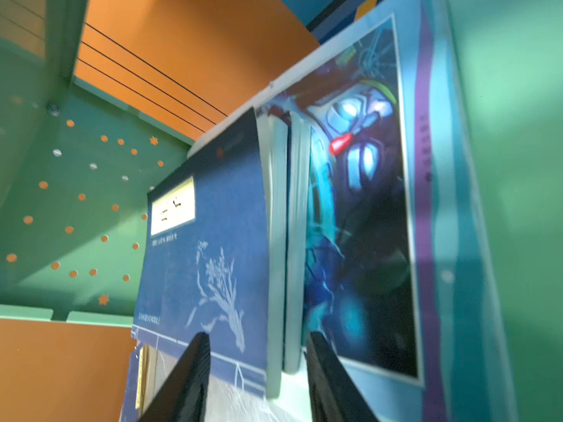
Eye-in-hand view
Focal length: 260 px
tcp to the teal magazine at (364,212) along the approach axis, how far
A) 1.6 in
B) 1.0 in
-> A
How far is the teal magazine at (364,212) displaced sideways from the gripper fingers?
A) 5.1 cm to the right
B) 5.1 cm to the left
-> A
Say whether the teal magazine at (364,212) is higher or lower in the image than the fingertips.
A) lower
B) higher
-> B
